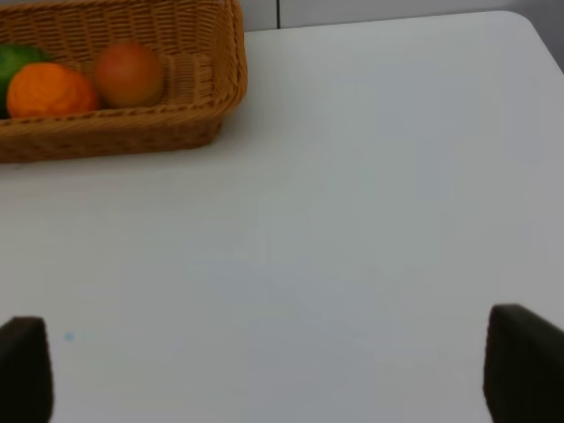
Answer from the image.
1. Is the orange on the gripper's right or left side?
My answer: left.
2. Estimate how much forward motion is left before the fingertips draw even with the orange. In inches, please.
15 inches in the pointing direction.
